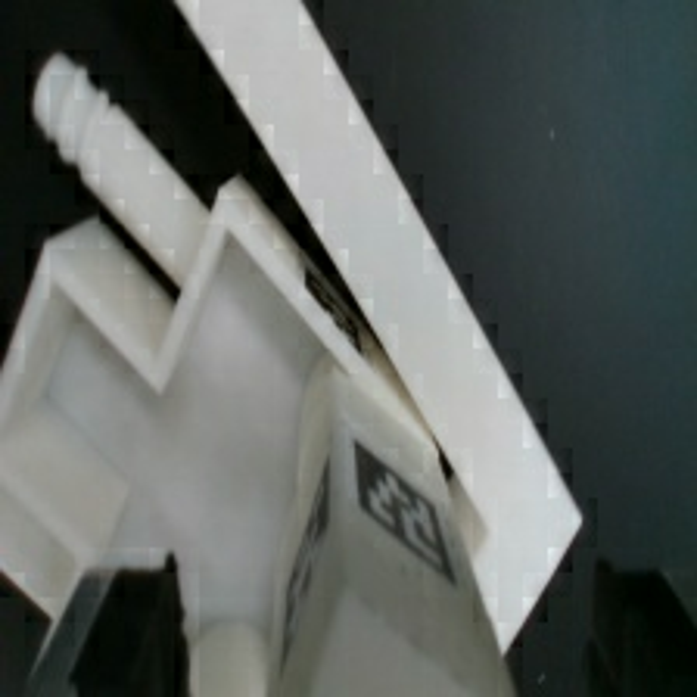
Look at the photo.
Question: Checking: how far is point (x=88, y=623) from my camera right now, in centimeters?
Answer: around 7.1 centimeters

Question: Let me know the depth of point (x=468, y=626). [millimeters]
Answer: around 82 millimeters

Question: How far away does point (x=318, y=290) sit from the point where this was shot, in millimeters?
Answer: around 140 millimeters

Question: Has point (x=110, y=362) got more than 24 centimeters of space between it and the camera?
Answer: no

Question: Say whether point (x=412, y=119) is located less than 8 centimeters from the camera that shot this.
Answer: no

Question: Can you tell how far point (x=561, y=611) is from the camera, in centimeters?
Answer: around 18.0 centimeters

